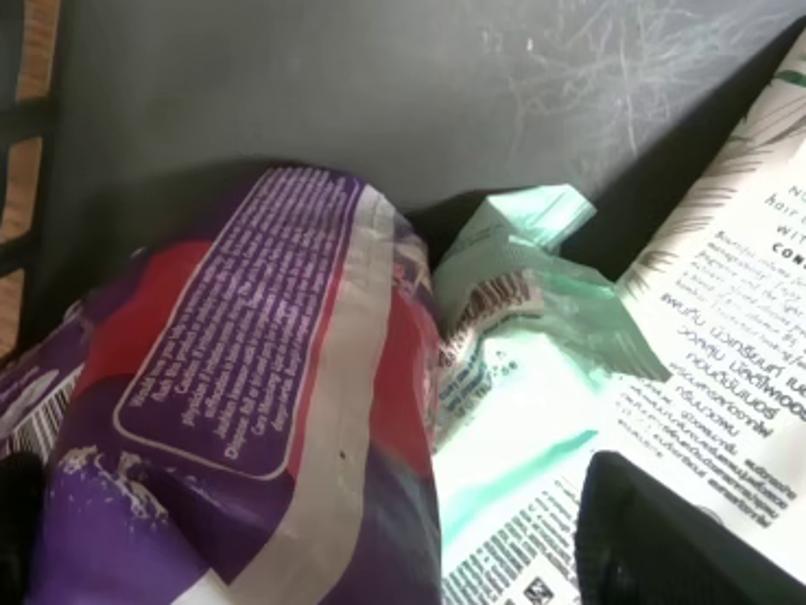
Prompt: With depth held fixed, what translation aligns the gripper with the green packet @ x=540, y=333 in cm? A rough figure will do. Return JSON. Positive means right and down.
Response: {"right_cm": 4, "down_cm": -1}

